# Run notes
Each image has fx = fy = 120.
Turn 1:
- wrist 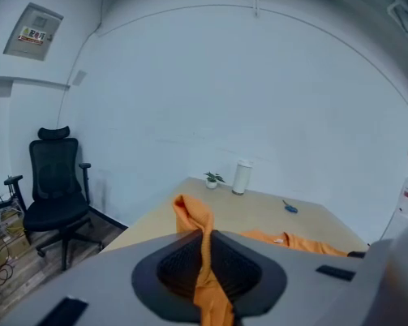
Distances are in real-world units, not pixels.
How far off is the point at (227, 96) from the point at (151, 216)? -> About 0.723 m.
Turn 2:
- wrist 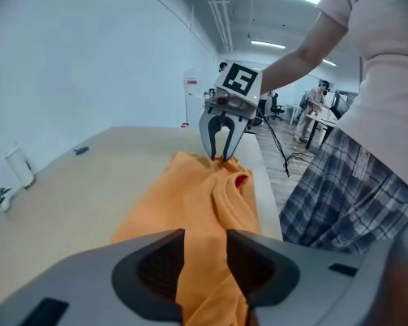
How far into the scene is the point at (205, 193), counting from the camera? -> The point at (205, 193) sits about 0.165 m away.
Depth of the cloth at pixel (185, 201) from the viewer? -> Its depth is about 0.163 m.
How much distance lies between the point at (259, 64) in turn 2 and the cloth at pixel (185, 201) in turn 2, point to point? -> Straight line: 6.108 m.
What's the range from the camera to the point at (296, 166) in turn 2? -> Approximately 1.726 m.
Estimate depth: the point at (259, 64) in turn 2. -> 4.063 m or so.
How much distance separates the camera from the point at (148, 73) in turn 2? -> I'd say 1.057 m.
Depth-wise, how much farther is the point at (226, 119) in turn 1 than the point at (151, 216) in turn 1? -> 0.354 m, approximately.
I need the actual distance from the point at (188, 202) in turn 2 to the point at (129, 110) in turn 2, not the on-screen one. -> Around 1.137 m, point to point.
